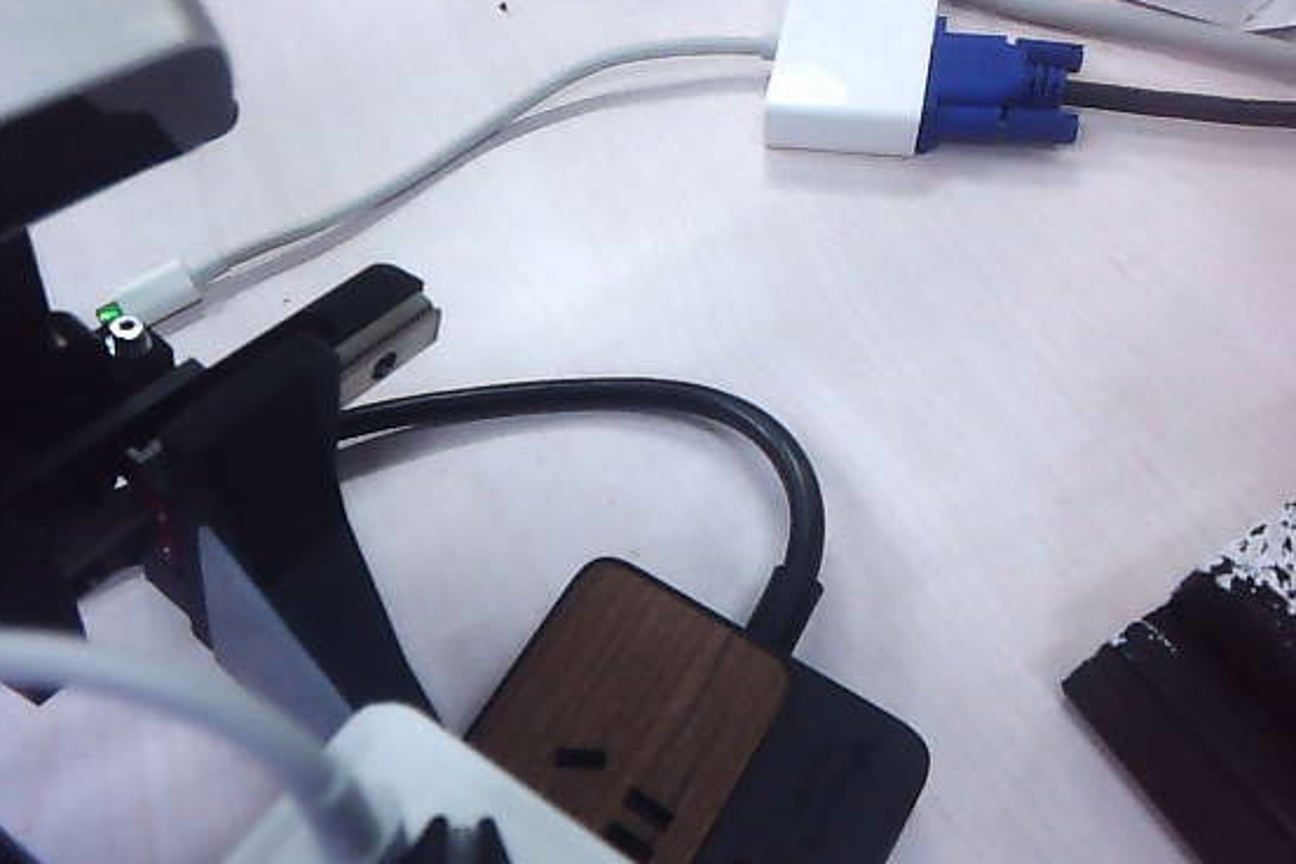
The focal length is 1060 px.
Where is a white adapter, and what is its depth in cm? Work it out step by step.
Position in the image: (851, 71)
Endpoints: (779, 45), (930, 60)
Apparent span = √((930 - 779)² + (60 - 45)²) = 152 px
Physical span ≈ 3.9 cm
Depth = focal length × physical span / apparent span = 1060 × 3.9 / 152 = 27.2 cm
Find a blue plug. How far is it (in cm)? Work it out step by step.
Position in the image: (997, 92)
Endpoints: (929, 84), (1061, 105)
Apparent span = √((1061 - 929)² + (105 - 84)²) = 134 px
Physical span ≈ 3.3 cm
Depth = focal length × physical span / apparent span = 1060 × 3.3 / 134 = 26.1 cm
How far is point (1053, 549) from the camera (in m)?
0.229
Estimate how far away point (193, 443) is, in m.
0.148
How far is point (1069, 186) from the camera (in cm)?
27.1
